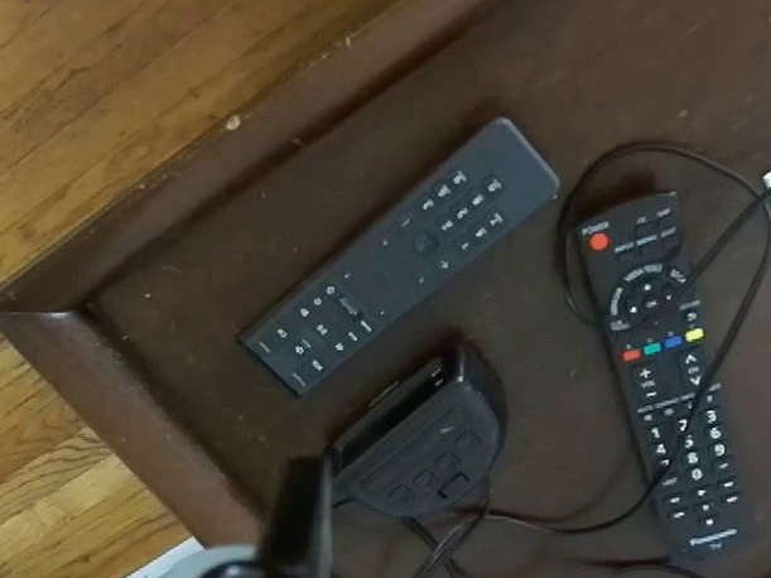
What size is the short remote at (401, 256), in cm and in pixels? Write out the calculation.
True span ≈ 17.0 cm
Endpoints: (266, 365), (534, 151)
Span in pixels = √((534 - 266)² + (365 - 151)²) = 343 px
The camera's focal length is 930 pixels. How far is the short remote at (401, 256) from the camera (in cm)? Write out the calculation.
Distance = focal length × true span / span in pixels = 930 × 17.0 / 343 = 46.1 cm
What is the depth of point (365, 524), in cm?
53.7
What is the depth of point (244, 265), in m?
0.47
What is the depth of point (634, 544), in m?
0.54
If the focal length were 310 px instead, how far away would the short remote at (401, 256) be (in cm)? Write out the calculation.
Distance = focal length × true span / span in pixels = 310 × 17.0 / 343 = 15.4 cm
